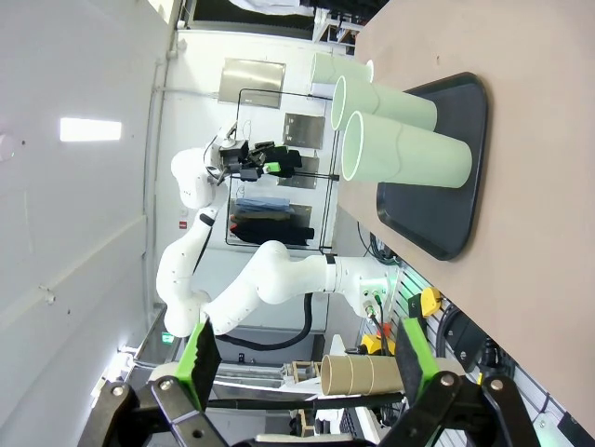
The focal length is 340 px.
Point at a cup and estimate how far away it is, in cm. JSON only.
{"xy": [385, 149], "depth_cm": 36.9}
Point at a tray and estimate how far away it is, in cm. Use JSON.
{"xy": [432, 216], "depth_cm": 49.2}
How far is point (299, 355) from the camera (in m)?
4.829
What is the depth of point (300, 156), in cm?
416.5
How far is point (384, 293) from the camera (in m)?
0.937
